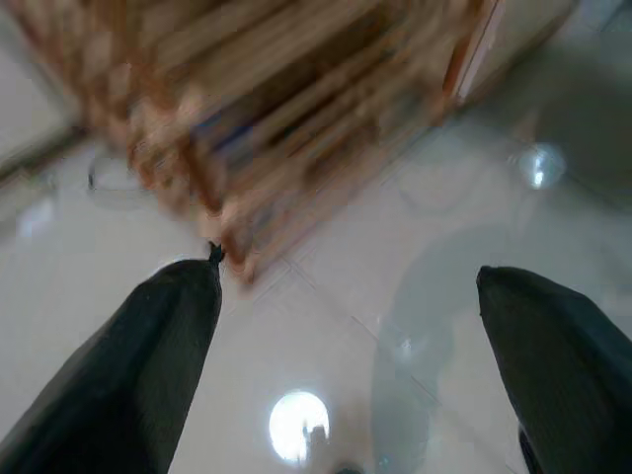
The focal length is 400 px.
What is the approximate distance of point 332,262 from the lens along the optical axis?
2.677 ft

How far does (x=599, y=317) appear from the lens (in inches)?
2.77

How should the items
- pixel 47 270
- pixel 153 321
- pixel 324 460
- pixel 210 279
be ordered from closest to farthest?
pixel 153 321, pixel 210 279, pixel 324 460, pixel 47 270

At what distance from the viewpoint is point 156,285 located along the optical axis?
7.7cm

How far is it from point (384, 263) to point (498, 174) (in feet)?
1.093

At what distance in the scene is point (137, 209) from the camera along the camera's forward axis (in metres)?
0.865

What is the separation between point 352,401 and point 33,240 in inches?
28.96

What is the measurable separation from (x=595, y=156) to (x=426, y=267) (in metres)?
0.486

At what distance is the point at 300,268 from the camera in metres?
0.812

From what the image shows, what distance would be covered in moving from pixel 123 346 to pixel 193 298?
20 millimetres

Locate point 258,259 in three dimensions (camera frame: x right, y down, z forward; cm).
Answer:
(-12.5, 4.2, 82.1)

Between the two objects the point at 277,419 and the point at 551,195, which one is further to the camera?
the point at 551,195

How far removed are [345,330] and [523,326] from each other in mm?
700

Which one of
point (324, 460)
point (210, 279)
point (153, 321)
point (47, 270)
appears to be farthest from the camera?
point (47, 270)

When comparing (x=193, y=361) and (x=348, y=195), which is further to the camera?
(x=348, y=195)

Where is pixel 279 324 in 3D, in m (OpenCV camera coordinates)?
(-0.075, 0.164, 0.767)

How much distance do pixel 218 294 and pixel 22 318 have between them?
919 millimetres

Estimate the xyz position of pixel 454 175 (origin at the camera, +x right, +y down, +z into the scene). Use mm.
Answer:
(298, -140, 882)

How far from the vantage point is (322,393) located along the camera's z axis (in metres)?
0.716

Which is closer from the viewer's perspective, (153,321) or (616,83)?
(153,321)

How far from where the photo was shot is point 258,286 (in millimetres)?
798

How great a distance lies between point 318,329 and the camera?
764mm

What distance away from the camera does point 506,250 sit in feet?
2.717
